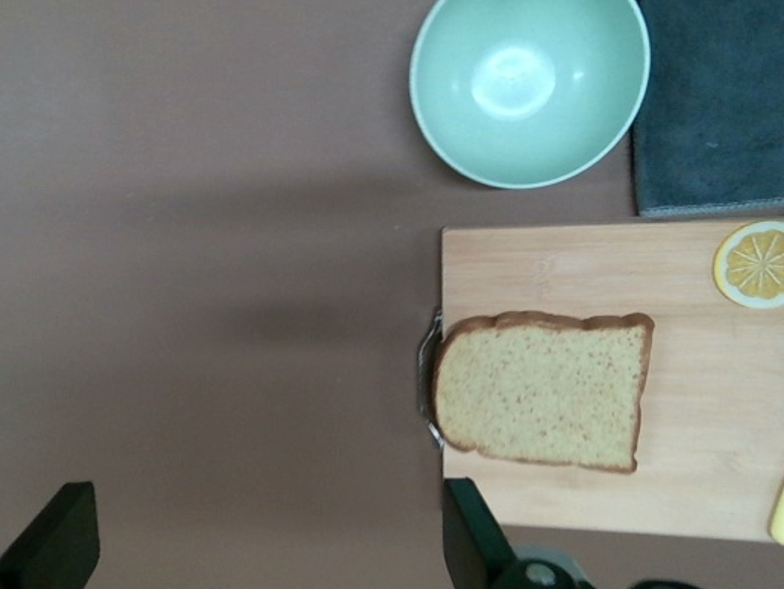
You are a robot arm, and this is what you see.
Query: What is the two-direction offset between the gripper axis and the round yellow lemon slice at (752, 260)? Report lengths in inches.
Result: Aligning the claw with the round yellow lemon slice at (752, 260) in gripper coordinates takes 11.9 inches right and 1.7 inches up.
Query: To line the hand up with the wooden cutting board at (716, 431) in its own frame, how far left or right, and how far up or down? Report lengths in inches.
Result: The alignment correction needed for the wooden cutting board at (716, 431) in the gripper's own frame is 11.9 inches right and 3.2 inches down.
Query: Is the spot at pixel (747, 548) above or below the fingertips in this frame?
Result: The spot at pixel (747, 548) appears below the fingertips in the frame.
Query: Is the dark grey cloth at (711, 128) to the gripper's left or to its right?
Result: Looks like right.
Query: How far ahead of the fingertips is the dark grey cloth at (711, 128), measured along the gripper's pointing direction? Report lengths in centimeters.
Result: The dark grey cloth at (711, 128) is 22.4 centimeters ahead.
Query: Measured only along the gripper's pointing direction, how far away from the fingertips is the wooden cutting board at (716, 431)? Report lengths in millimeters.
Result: 239 millimeters in the pointing direction.
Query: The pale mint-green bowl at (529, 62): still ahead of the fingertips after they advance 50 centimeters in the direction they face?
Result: no
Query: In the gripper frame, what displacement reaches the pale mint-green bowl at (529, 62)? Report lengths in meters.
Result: The hand-frame displacement from the fingertips to the pale mint-green bowl at (529, 62) is 0.155 meters right, 0.170 meters up and 0.233 meters forward.
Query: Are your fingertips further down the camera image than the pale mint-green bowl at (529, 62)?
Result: Yes.
